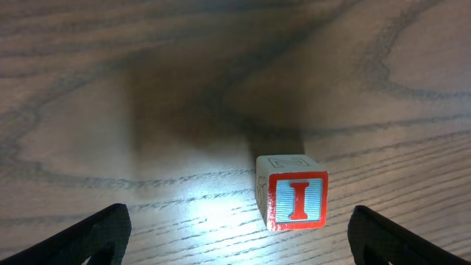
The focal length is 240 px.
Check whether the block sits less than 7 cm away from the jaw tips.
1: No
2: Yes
2: Yes
